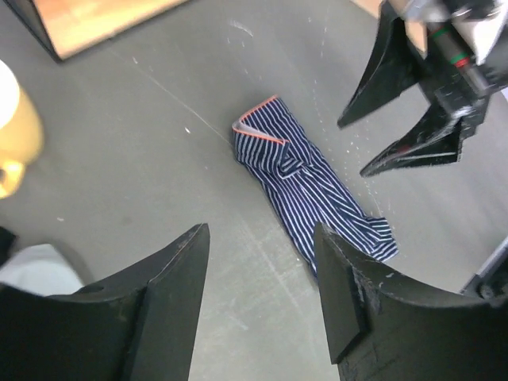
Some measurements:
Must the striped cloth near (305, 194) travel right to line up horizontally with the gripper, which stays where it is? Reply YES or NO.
NO
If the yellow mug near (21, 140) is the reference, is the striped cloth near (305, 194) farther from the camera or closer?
Farther
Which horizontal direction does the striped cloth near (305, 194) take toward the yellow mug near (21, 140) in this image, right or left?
Left
